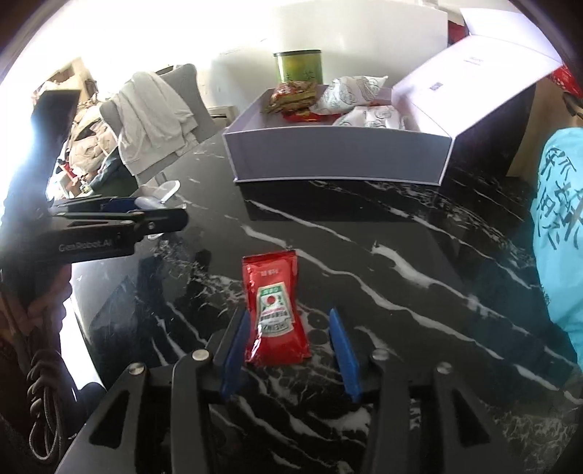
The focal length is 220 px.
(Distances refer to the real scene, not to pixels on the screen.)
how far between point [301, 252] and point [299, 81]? ~29.4 cm
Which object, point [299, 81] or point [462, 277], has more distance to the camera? Point [299, 81]
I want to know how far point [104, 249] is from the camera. ~9.0 cm
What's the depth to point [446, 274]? ~13.3 cm
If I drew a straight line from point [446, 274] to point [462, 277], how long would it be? ~1.5 cm
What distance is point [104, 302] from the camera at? ~15.5 cm
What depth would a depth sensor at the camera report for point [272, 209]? ~19.5 cm
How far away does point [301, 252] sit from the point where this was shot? ~16.2 cm
